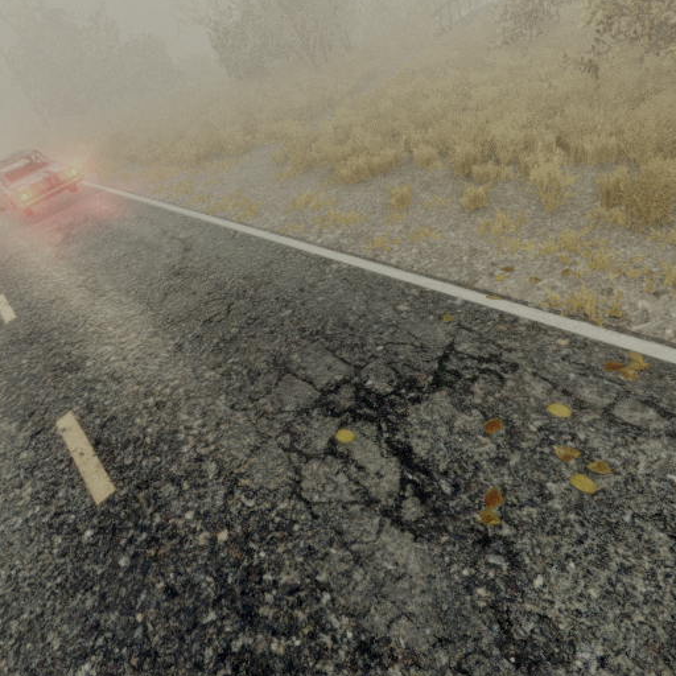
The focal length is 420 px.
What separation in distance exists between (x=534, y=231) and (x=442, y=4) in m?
17.5

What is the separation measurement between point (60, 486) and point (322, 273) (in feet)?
11.5

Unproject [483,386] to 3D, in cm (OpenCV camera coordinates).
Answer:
(118, 38, 341)

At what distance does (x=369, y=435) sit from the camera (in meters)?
3.35

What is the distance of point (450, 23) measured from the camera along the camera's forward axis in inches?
699

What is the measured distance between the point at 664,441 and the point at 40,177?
46.4 ft

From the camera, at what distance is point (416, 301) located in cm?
449

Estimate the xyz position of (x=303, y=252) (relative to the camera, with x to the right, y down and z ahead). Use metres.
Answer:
(-0.50, -1.24, 6.05)

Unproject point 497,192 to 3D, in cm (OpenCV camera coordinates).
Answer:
(234, -215, 606)

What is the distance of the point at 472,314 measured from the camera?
411cm

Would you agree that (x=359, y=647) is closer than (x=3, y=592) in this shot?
Yes

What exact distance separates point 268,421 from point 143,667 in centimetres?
175

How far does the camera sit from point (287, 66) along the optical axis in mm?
19570

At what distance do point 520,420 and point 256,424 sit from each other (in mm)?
2165

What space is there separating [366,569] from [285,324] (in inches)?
109

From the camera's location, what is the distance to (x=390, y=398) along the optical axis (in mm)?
3577

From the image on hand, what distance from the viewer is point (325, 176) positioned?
8.53m

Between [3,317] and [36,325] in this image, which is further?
[3,317]

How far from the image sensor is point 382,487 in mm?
2991

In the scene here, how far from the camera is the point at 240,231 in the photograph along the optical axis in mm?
7259

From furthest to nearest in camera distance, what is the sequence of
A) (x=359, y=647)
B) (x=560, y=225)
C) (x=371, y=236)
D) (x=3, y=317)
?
(x=3, y=317) → (x=371, y=236) → (x=560, y=225) → (x=359, y=647)

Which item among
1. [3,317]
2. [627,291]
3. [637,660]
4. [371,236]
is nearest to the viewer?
[637,660]

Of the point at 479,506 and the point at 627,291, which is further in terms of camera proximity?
the point at 627,291
